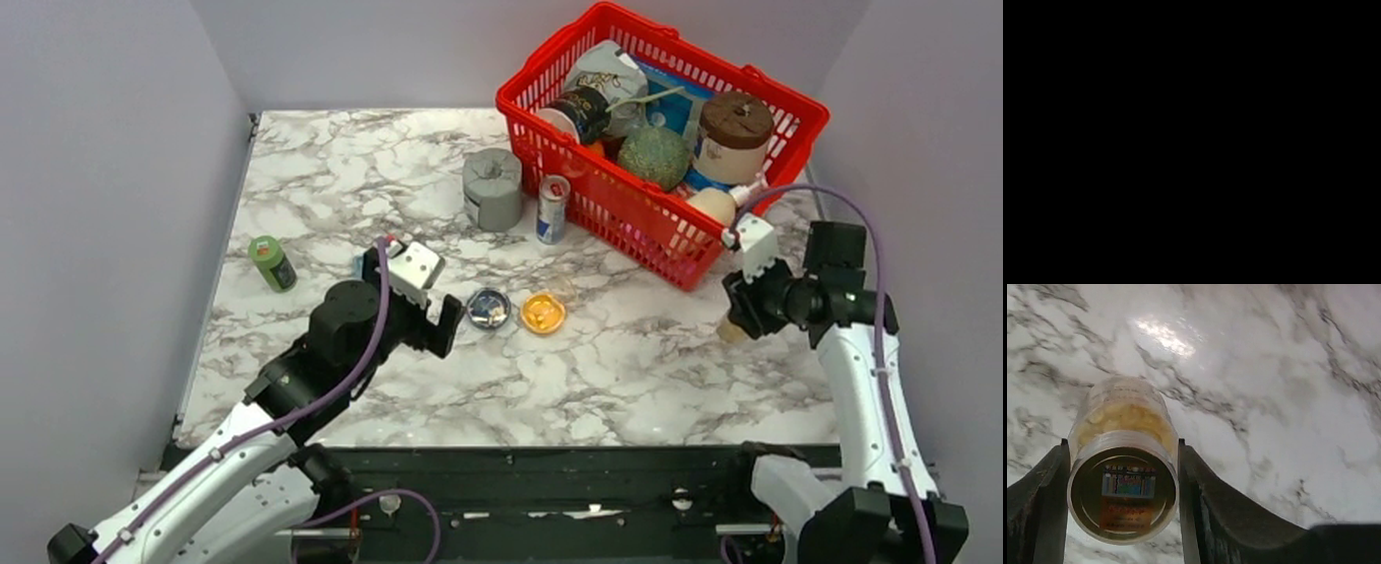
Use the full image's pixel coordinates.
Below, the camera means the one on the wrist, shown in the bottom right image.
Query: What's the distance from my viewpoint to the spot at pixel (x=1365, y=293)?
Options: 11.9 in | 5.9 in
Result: 11.9 in
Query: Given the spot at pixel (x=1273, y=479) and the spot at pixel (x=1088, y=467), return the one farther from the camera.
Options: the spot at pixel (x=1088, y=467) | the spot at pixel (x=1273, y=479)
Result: the spot at pixel (x=1273, y=479)
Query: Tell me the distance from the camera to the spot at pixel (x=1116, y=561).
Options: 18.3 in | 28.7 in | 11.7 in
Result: 11.7 in
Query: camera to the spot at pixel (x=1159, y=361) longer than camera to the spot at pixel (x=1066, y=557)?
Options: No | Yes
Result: Yes
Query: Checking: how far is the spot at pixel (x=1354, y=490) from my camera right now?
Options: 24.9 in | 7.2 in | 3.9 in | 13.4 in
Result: 13.4 in
